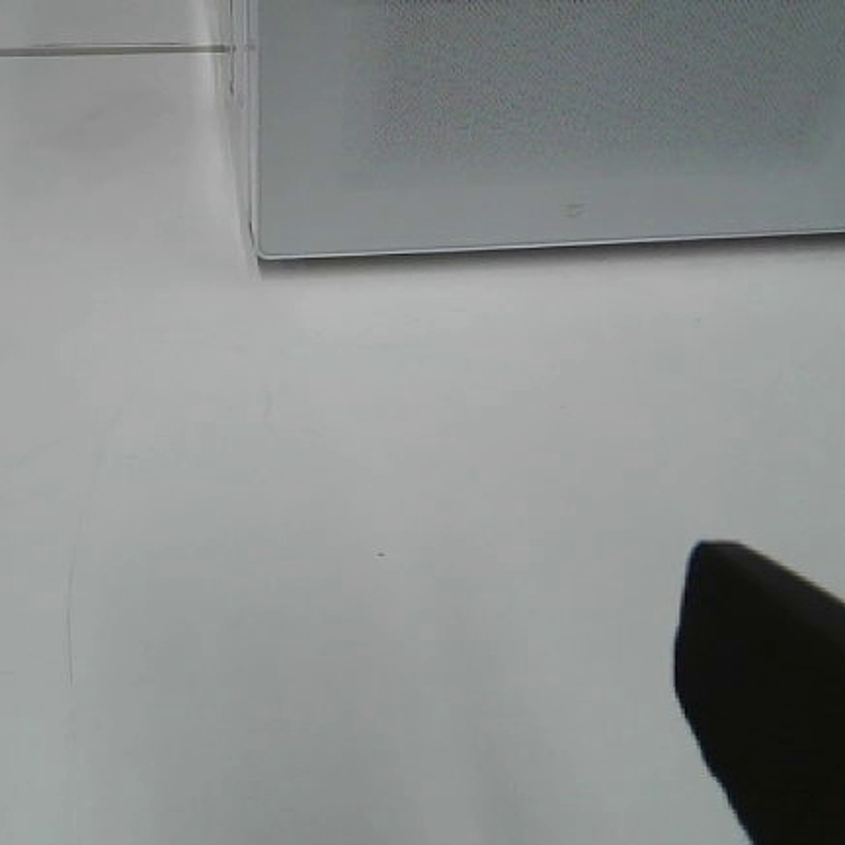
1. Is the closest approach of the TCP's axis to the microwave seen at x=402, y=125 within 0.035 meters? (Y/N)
N
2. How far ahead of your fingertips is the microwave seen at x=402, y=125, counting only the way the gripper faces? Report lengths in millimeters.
About 372 millimeters.
